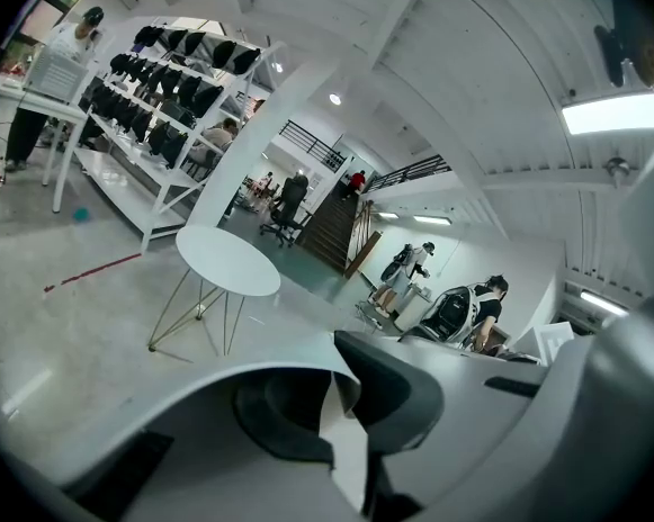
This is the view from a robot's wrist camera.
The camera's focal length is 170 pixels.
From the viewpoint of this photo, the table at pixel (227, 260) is 0.648 m away.
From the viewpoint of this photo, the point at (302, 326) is 1.677 m away.
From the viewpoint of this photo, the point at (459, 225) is 3.105 m away.
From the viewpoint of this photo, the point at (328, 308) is 1.966 m away.
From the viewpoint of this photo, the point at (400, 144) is 6.018 m away.
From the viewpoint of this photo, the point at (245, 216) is 2.901 m away.
